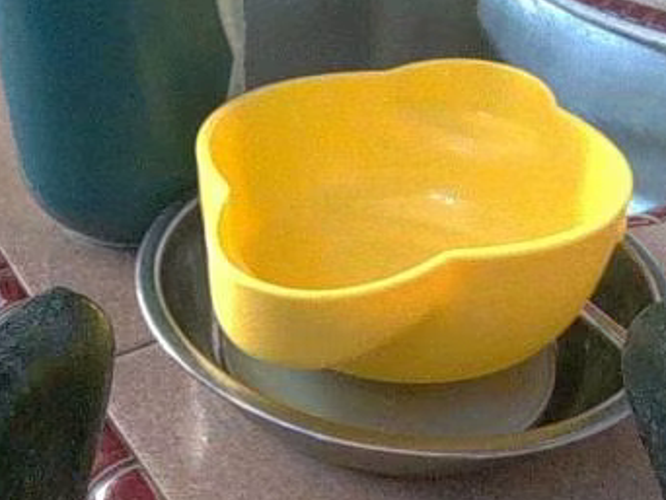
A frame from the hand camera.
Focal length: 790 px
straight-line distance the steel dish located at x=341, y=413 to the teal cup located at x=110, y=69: 12.3 centimetres.
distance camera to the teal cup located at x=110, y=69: 22.9 centimetres.
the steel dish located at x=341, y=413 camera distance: 18.2 centimetres.
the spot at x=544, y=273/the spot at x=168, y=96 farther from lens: The spot at x=168, y=96.
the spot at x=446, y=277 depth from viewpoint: 15.6 centimetres.
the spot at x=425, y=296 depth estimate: 15.5 centimetres.
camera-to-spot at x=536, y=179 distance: 23.0 centimetres.
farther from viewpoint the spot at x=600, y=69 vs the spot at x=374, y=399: The spot at x=600, y=69.
